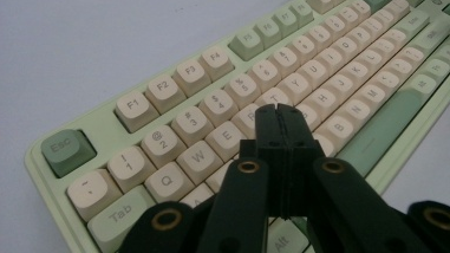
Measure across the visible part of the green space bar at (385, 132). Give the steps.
True size ≈ 1.7 cm
Opposite edges: (371, 120), (394, 140)
Apparent size = sqrt((394 - 371)^2 + (140 - 120)^2) = 30 px
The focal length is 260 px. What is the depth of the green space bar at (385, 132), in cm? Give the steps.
Depth = focal length * true size / apparent size = 260 * 1.7 / 30 = 14.7 cm
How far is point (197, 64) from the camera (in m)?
0.159
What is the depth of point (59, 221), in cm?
11.3
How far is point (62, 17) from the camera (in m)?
0.231
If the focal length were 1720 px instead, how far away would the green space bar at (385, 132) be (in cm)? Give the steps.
Depth = focal length * true size / apparent size = 1720 * 1.7 / 30 = 97.5 cm
